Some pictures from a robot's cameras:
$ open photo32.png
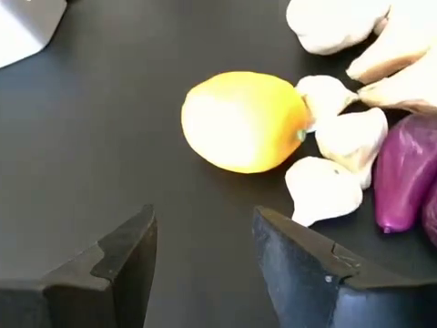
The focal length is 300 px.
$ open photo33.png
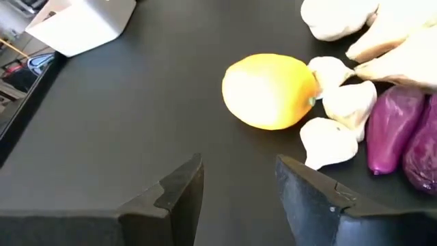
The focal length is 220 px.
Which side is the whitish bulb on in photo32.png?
right
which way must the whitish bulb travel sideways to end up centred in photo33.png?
left
